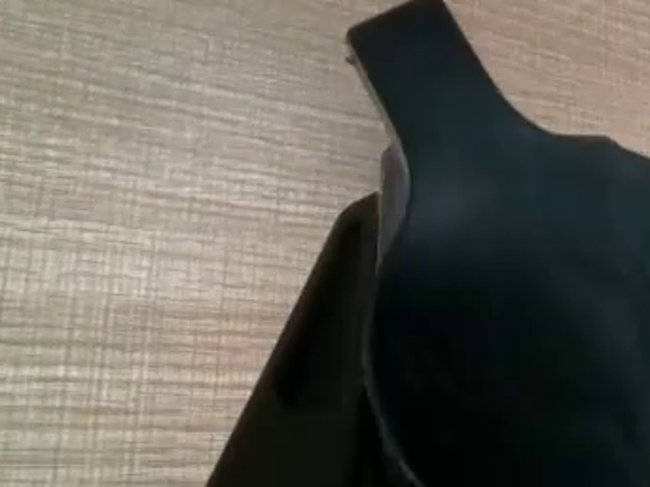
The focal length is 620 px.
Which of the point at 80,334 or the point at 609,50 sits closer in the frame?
the point at 80,334

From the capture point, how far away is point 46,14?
0.183 meters

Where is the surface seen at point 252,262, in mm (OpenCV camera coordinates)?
(-20, 5, 186)

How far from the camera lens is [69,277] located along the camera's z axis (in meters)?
0.175

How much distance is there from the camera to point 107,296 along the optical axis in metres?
0.176

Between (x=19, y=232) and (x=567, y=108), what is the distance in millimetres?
180

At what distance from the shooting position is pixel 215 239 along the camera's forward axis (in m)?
0.185

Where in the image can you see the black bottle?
(580, 345)

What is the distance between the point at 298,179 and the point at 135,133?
0.047 meters

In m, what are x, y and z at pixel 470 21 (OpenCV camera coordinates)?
(0.052, -0.079, 0.214)

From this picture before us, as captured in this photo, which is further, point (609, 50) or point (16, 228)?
point (609, 50)

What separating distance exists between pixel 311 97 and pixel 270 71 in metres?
0.015

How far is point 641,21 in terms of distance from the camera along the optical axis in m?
0.234

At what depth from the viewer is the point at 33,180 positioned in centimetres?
17.7

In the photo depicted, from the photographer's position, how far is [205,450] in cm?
17.6

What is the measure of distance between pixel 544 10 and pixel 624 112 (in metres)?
0.050

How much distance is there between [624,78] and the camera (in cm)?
22.8
